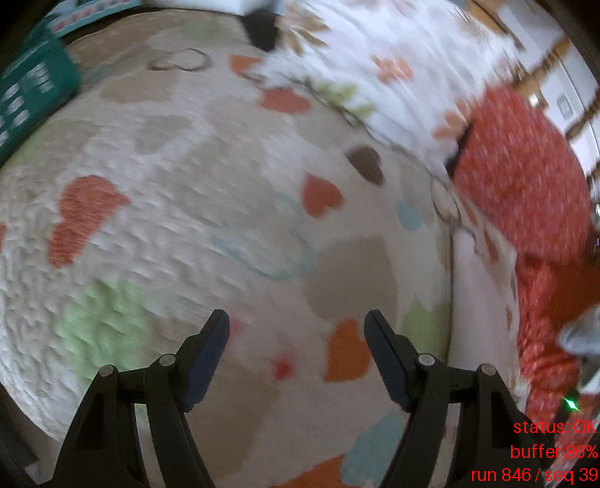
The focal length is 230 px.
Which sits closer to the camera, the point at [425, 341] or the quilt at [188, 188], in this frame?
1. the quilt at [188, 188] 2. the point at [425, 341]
1
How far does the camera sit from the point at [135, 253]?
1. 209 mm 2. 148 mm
2
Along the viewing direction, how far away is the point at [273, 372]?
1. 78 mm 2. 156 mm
2
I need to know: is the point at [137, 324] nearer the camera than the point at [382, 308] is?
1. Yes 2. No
1
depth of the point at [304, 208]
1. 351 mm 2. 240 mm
2
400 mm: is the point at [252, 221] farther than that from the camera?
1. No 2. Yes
1
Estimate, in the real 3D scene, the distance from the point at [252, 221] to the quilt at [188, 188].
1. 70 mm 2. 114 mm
1
